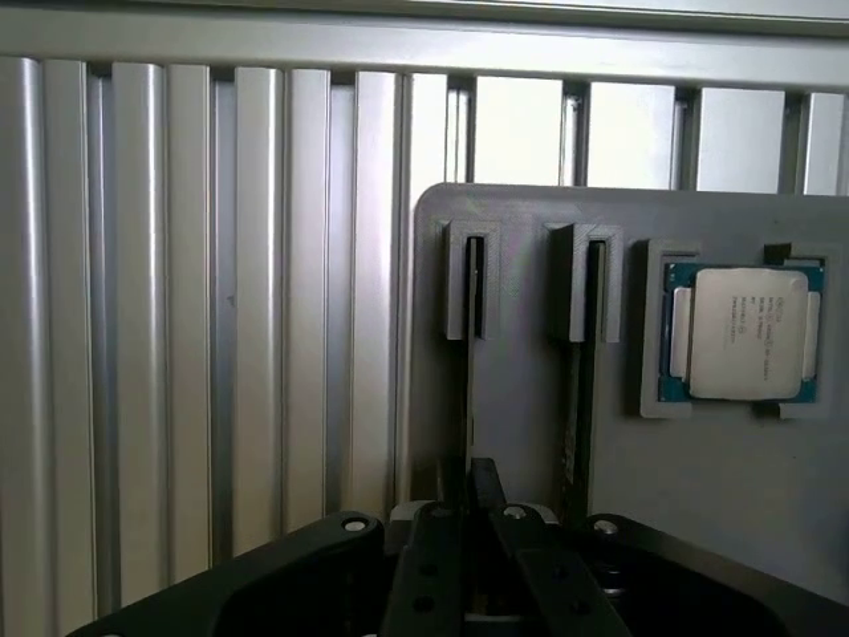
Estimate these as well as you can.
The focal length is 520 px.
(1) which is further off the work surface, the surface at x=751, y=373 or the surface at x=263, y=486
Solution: the surface at x=751, y=373
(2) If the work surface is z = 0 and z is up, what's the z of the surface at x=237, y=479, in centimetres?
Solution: roughly 0.0 cm
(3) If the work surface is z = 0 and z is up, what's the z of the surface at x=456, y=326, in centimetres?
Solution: roughly 2.9 cm
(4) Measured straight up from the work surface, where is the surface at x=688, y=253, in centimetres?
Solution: roughly 1.9 cm
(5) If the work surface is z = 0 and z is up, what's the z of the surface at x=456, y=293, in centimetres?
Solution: roughly 2.9 cm
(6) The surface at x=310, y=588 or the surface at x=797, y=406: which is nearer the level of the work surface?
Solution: the surface at x=797, y=406
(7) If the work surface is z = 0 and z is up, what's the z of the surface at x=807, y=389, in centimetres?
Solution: roughly 1.8 cm
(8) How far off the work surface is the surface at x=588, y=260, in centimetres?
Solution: roughly 3.0 cm
